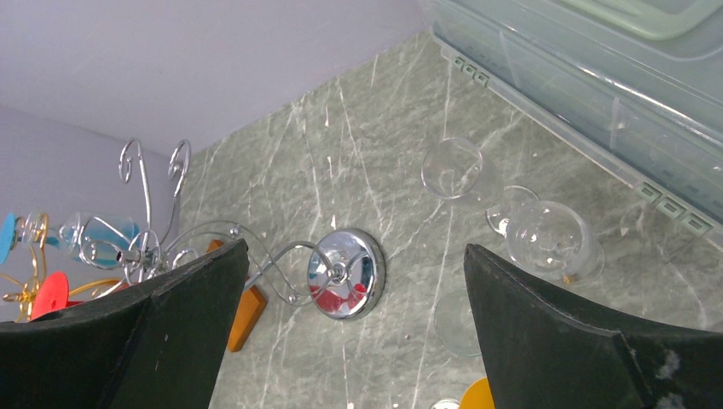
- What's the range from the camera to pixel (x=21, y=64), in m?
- ~0.634 meters
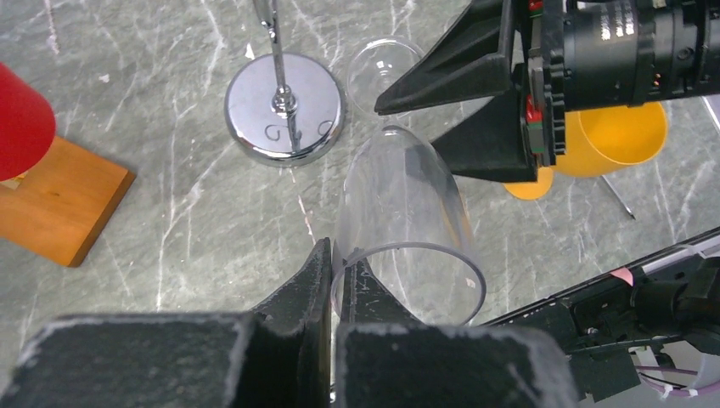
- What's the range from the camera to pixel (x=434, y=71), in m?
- ~0.211 meters
